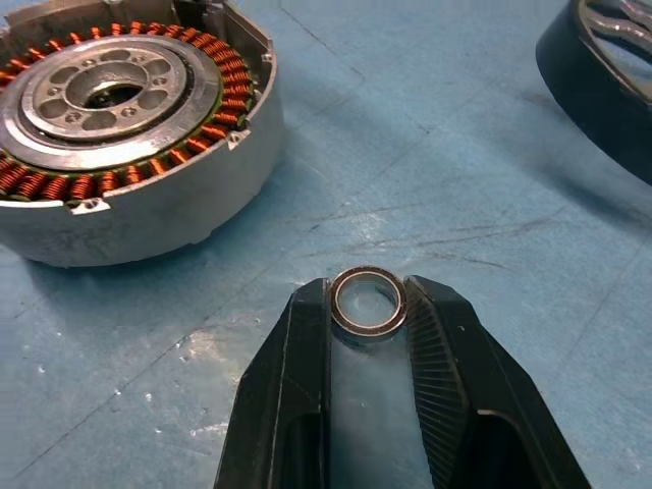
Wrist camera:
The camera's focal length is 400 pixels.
the spot at x=206, y=179 camera depth: 0.094 meters.
depth at the spot at x=576, y=430: 0.092 meters.
3D distance between the spot at x=576, y=430 and the spot at x=425, y=178: 0.080 meters.
